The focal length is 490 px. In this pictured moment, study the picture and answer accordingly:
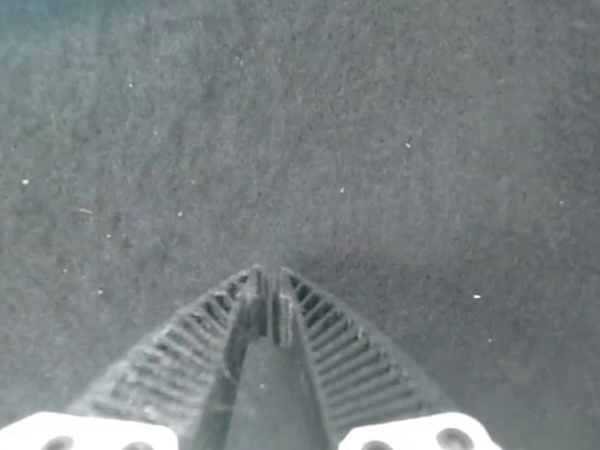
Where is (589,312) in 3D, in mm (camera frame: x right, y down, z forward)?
(82, 25, 139)

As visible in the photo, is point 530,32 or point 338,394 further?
point 530,32

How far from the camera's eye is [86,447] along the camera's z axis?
7.3 cm

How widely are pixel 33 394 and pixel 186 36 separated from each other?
0.371ft

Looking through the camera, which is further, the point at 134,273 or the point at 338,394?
the point at 134,273

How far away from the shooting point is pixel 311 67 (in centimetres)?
14.3

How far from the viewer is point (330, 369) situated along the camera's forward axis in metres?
0.094

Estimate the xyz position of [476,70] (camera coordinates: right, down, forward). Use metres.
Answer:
(0.052, -0.045, 0.142)

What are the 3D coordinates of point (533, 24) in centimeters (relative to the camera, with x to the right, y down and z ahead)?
(6.8, -5.9, 14.2)

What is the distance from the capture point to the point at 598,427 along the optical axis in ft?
0.454

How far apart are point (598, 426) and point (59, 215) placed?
16.4cm

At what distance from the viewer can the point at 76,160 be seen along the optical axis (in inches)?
5.67

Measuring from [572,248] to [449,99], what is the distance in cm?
5.5

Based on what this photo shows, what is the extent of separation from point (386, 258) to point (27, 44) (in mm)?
124

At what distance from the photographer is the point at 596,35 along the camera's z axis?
142 millimetres

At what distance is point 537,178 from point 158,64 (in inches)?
4.55

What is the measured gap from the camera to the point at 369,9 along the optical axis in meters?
0.143

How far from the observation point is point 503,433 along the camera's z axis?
13.9 centimetres

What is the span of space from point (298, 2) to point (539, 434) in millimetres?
141

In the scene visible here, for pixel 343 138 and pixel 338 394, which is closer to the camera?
pixel 338 394

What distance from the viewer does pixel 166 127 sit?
14.4 cm
